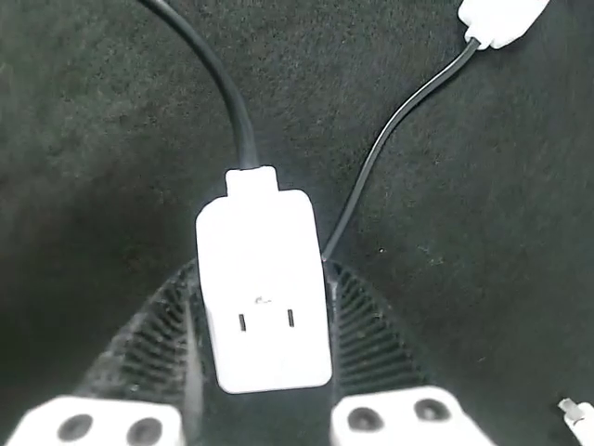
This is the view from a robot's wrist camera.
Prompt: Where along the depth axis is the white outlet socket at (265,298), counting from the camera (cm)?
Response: Around 10.3 cm

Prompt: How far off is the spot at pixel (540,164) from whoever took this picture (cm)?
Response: Around 20.7 cm

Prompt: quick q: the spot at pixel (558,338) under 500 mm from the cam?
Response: Yes

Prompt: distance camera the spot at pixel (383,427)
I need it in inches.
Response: Around 2.9 in

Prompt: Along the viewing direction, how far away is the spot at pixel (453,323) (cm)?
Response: Around 20.0 cm

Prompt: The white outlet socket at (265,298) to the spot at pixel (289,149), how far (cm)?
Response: Around 9.8 cm

